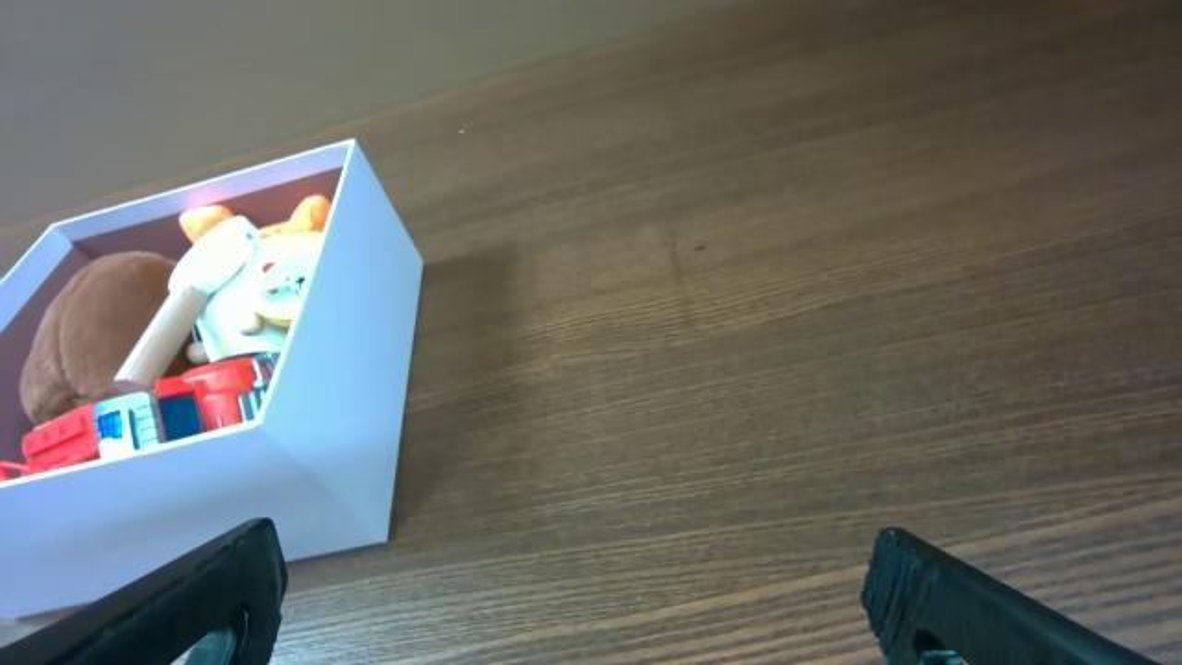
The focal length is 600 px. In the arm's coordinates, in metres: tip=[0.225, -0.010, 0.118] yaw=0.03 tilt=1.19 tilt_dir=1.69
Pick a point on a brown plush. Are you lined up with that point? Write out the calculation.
Brown plush: at (100, 313)
Spot straight below the gripper: below the picture
Error right in the picture ≈ -0.246 m
Error up in the picture ≈ 0.156 m
Picture right, in the arm's axes = (cos(yaw), sin(yaw)) = (cos(0.03), sin(0.03)) = (1.000, 0.030)
Picture up, in the arm's axes = (-sin(yaw), cos(yaw)) = (-0.030, 1.000)
Move = error right · picture right + error up · picture up = -0.246 · (1.000, 0.030) + 0.156 · (-0.030, 1.000) = (-0.251, 0.149) m
Goal = tip + move = (0.225, -0.010) + (-0.251, 0.149) = (-0.026, 0.139) m
Length of the move = √((-0.251)² + 0.149²) = 0.292 m
Lined up (within 0.02 m)? 0.292 ≥ 0.02, so no
